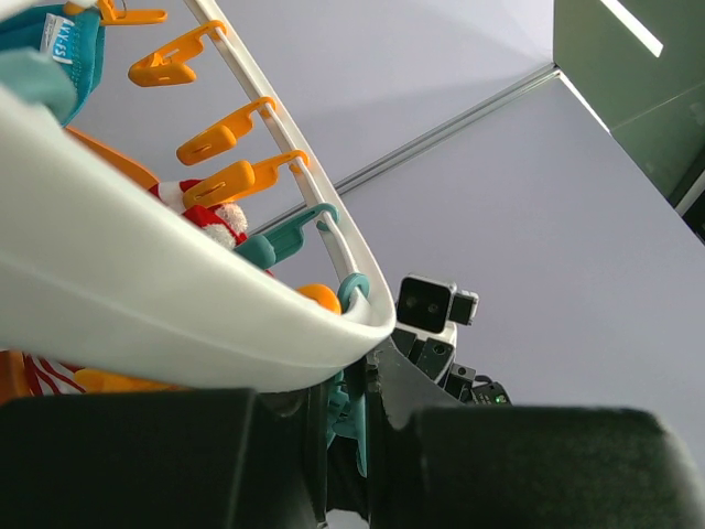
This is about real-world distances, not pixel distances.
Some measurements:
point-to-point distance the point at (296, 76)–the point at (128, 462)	35.4 in.
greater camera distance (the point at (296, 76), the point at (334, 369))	The point at (296, 76).
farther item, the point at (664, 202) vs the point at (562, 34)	The point at (562, 34).
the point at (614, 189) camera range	37.8 in.
